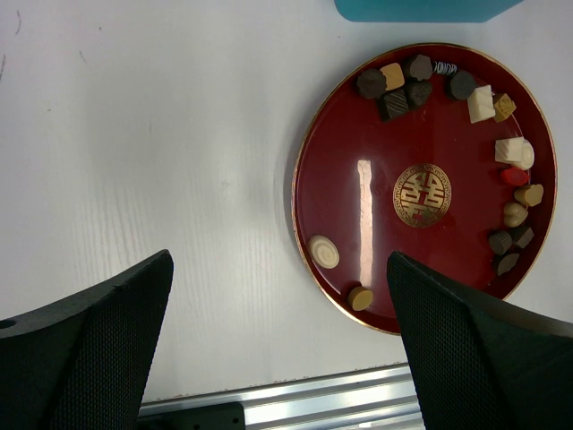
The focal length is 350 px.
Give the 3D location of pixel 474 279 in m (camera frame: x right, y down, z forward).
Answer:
(0.218, 0.072, 0.407)

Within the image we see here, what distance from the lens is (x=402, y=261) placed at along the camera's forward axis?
0.13 metres

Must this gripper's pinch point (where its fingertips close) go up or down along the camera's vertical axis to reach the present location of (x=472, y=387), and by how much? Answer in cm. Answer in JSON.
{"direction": "down", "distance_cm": 2.3}

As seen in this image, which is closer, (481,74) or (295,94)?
(295,94)

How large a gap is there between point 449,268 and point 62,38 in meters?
0.45

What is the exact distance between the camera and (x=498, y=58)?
0.38m

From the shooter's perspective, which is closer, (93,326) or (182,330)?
(93,326)

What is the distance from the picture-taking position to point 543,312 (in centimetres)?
43.8

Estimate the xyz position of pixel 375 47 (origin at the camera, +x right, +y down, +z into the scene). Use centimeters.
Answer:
(8.9, -17.1, 35.3)

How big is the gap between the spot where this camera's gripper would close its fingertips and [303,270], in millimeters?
224

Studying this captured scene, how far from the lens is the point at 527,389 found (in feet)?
0.21

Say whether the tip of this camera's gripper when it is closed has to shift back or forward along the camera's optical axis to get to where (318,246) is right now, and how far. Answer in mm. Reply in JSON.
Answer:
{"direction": "forward", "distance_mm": 204}

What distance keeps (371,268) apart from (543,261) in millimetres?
231

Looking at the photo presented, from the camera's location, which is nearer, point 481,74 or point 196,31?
point 196,31

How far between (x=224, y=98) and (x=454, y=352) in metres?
0.30

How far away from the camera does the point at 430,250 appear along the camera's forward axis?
0.39 metres

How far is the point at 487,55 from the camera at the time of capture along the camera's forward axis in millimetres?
348

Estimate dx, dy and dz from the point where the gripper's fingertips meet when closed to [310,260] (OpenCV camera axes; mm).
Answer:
(26, 25, 205)

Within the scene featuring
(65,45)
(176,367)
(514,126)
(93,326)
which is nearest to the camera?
(93,326)

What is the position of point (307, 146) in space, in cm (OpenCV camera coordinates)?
(2.0, -6.9, 34.3)

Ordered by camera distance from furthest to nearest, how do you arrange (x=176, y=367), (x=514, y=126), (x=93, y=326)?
(x=514, y=126), (x=176, y=367), (x=93, y=326)

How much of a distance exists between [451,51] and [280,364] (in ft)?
1.20

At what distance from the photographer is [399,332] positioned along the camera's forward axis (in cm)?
37.3

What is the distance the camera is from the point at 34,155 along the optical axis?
306 millimetres

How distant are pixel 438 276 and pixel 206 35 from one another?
0.30 m

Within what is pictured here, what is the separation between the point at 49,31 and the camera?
0.974 feet

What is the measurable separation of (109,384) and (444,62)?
0.39 meters
